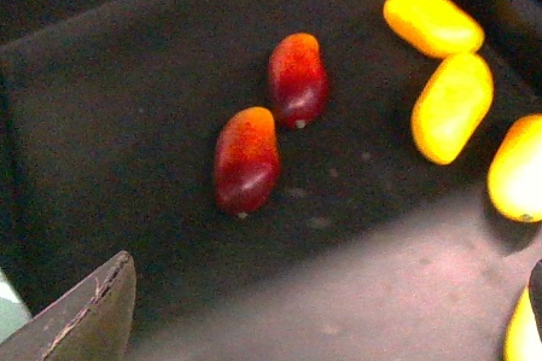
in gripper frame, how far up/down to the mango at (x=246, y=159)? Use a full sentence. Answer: The gripper's vertical error to the mango at (x=246, y=159), expressed in its own frame, is 160 mm down.
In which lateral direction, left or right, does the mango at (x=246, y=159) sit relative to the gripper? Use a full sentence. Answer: To line up with the mango at (x=246, y=159), the gripper must shift left.
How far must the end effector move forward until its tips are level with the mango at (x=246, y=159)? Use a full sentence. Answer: The fingertips would draw even with the mango at (x=246, y=159) after a forward move of 331 mm.
